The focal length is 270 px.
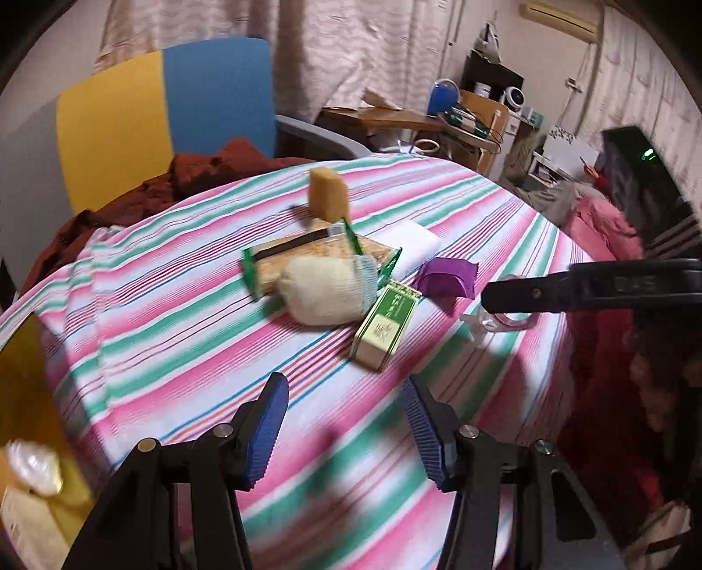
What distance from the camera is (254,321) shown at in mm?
221

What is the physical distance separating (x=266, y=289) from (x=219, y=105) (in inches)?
31.02

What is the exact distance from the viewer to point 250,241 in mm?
289

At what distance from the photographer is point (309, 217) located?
0.330m

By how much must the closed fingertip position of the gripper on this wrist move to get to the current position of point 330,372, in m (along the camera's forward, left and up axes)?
(0.067, 0.011, -0.014)

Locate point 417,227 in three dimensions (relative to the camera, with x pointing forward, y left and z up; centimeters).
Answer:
(30.7, -8.6, 9.6)

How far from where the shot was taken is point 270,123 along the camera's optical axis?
75.0 centimetres

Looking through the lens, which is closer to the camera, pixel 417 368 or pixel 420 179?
pixel 417 368

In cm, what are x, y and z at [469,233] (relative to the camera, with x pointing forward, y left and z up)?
(36.1, -18.4, 10.8)

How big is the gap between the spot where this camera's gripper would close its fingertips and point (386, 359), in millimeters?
65

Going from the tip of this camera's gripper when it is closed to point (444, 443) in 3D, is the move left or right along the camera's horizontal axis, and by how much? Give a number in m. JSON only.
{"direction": "right", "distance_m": 0.031}

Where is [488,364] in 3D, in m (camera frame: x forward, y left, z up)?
(0.215, -0.127, -0.051)

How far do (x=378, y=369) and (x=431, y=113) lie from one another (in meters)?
1.863

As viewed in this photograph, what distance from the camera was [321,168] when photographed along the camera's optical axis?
29.3cm

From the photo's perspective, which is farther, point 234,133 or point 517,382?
point 234,133

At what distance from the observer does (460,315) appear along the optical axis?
0.821ft

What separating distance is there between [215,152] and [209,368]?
2.628 feet

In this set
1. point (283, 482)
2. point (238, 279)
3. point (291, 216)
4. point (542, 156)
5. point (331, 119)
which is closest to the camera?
point (283, 482)

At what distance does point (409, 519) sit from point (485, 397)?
115mm

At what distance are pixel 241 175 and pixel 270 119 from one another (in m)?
0.563

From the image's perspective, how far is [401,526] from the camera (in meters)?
0.126

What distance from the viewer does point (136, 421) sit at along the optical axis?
0.140 m

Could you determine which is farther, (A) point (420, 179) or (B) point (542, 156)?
(B) point (542, 156)

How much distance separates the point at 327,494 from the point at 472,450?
0.113 m

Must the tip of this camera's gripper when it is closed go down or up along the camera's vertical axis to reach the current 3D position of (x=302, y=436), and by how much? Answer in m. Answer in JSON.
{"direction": "down", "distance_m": 0.051}

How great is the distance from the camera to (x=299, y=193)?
0.369m

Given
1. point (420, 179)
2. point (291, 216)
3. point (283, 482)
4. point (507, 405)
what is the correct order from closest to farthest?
1. point (283, 482)
2. point (507, 405)
3. point (291, 216)
4. point (420, 179)
